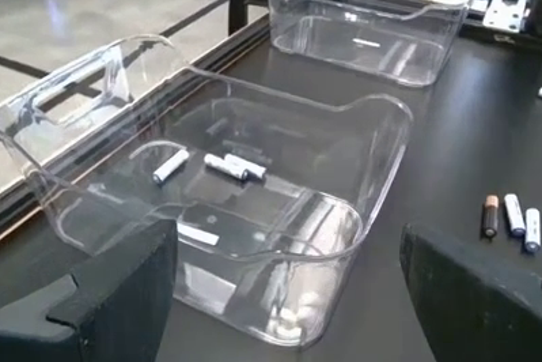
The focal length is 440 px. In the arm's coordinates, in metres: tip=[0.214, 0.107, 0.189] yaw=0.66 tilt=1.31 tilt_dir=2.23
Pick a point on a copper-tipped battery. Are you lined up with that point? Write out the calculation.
Copper-tipped battery: pixel (489, 206)
Where the gripper would land if lowered straight down: below the image
Error right in the image ≈ 0.192 m
Error up in the image ≈ 0.210 m
Image right, in the arm's axes = (cos(yaw), sin(yaw)) = (cos(0.66), sin(0.66)) = (0.790, 0.613)
Image up, in the arm's axes = (-sin(yaw), cos(yaw)) = (-0.613, 0.790)
Move = error right × image right + error up × image up = 0.192 × (0.790, 0.613) + 0.210 × (-0.613, 0.790) = (0.023, 0.284) m
New position = tip + move = (0.214, 0.107) + (0.023, 0.284) = (0.237, 0.391) m
Distance to move = √(0.023² + 0.284²) = 0.285 m
Lined up (within 0.02 m)? 0.285 ≥ 0.02, so no
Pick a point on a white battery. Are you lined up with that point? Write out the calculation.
White battery: pixel (173, 163)
Where the gripper would land if lowered straight down: below the image
Error right in the image ≈ -0.085 m
Error up in the image ≈ 0.259 m
Image right, in the arm's axes = (cos(yaw), sin(yaw)) = (cos(0.66), sin(0.66)) = (0.790, 0.613)
Image up, in the arm's axes = (-sin(yaw), cos(yaw)) = (-0.613, 0.790)
Move = error right × image right + error up × image up = -0.085 × (0.790, 0.613) + 0.259 × (-0.613, 0.790) = (-0.226, 0.153) m
New position = tip + move = (0.214, 0.107) + (-0.226, 0.153) = (-0.012, 0.260) m
Distance to move = √((-0.226)² + 0.153²) = 0.273 m
Lined up (within 0.02 m)? 0.273 ≥ 0.02, so no
